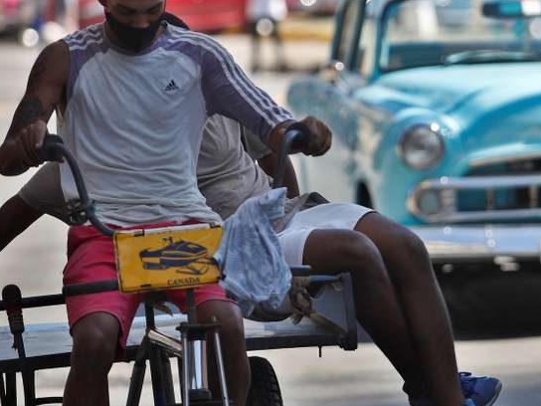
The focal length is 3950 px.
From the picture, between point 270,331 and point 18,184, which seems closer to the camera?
point 270,331

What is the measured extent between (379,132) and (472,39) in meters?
2.24

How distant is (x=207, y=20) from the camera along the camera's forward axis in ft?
224

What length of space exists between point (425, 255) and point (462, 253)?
25.7ft

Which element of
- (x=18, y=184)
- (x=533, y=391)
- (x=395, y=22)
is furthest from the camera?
(x=18, y=184)

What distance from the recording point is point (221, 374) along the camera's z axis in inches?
368

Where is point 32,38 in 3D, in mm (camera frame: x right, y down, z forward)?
(-4175, -2885, 69280)

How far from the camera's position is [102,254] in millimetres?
10270

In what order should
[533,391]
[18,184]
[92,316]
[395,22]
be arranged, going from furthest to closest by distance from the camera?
[18,184], [395,22], [533,391], [92,316]

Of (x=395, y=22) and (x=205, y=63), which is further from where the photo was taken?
(x=395, y=22)

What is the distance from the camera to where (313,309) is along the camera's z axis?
10.5 metres

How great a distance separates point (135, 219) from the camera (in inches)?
402

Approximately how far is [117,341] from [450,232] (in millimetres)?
8711

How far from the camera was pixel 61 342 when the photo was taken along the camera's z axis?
10.7 m

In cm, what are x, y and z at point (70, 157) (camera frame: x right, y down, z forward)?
(-48, -11, 943)

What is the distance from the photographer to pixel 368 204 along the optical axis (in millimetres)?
19825

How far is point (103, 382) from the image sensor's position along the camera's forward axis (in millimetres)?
9771

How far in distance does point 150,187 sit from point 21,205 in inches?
22.1

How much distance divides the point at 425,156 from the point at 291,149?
843 cm

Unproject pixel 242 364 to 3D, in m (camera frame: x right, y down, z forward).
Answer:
(-0.07, 0.39, 9.64)

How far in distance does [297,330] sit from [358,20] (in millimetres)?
11923

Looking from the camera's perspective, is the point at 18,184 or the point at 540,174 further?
the point at 18,184

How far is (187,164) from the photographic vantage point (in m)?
10.4
